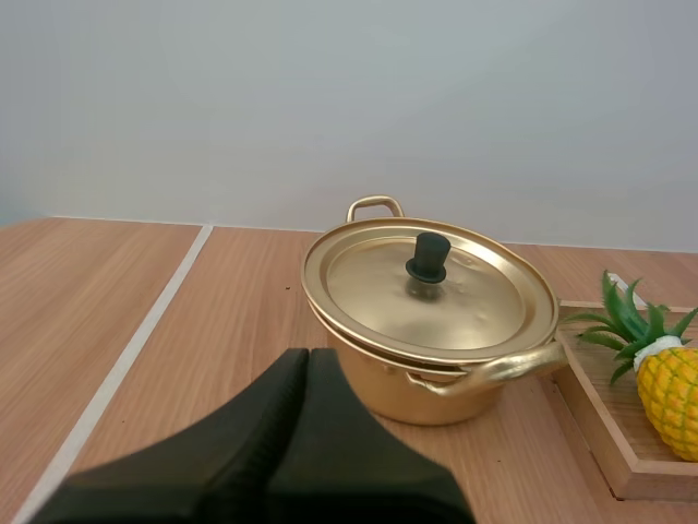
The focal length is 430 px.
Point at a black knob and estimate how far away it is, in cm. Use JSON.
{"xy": [432, 246], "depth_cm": 27.2}
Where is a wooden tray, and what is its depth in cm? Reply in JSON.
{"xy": [638, 464], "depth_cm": 23.2}
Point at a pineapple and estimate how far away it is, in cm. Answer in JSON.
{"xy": [650, 349], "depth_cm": 27.5}
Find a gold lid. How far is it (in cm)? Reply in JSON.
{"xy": [493, 308], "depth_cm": 26.8}
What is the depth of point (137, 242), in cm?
45.0
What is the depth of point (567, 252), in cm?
49.2
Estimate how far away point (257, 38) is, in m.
0.389
